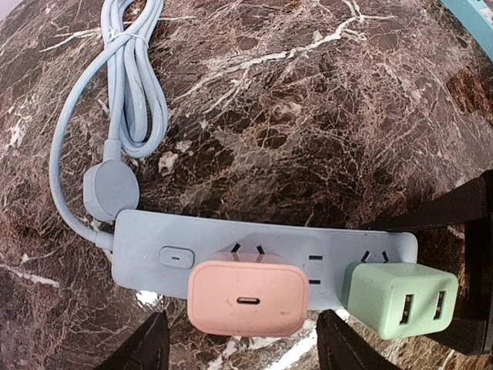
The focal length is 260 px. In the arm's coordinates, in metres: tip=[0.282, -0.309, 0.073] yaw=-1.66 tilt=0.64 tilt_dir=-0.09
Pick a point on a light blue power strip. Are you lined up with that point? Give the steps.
Light blue power strip: pixel (154, 243)
Going straight down, the gripper lands at: (246, 326)
Error right in the image ~ -0.046 m
Error up in the image ~ 0.033 m
Image right, in the arm's axes = (cos(yaw), sin(yaw)) = (cos(-1.66), sin(-1.66)) = (-0.089, -0.996)
Image up, in the arm's axes = (-sin(yaw), cos(yaw)) = (0.996, -0.089)
Move = error right * image right + error up * image up = -0.046 * (-0.089, -0.996) + 0.033 * (0.996, -0.089) = (0.037, 0.043) m
Goal = tip + move = (0.282, -0.309) + (0.037, 0.043) = (0.319, -0.266) m
Length of the move = sqrt(0.037**2 + 0.043**2) = 0.057 m
Lined up (within 0.02 m)? 0.057 >= 0.02, so no
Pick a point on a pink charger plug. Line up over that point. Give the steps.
Pink charger plug: pixel (246, 297)
Going straight down, the gripper lands at: (246, 326)
Error right in the image ~ 0.001 m
Error up in the image ~ 0.014 m
Image right, in the arm's axes = (cos(yaw), sin(yaw)) = (cos(-1.66), sin(-1.66)) = (-0.089, -0.996)
Image up, in the arm's axes = (-sin(yaw), cos(yaw)) = (0.996, -0.089)
Move = error right * image right + error up * image up = 0.001 * (-0.089, -0.996) + 0.014 * (0.996, -0.089) = (0.014, -0.002) m
Goal = tip + move = (0.282, -0.309) + (0.014, -0.002) = (0.296, -0.311) m
Length of the move = sqrt(0.014**2 + (-0.002)**2) = 0.014 m
Lined up to begin with (within 0.02 m)? 0.014 < 0.02, so yes
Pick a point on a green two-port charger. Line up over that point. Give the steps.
Green two-port charger: pixel (397, 297)
Going straight down, the gripper lands at: (246, 326)
Error right in the image ~ 0.055 m
Error up in the image ~ 0.010 m
Image right, in the arm's axes = (cos(yaw), sin(yaw)) = (cos(-1.66), sin(-1.66)) = (-0.089, -0.996)
Image up, in the arm's axes = (-sin(yaw), cos(yaw)) = (0.996, -0.089)
Move = error right * image right + error up * image up = 0.055 * (-0.089, -0.996) + 0.010 * (0.996, -0.089) = (0.005, -0.056) m
Goal = tip + move = (0.282, -0.309) + (0.005, -0.056) = (0.287, -0.365) m
Length of the move = sqrt(0.005**2 + (-0.056)**2) = 0.056 m
Lined up to begin with (within 0.02 m)? 0.056 >= 0.02, so no
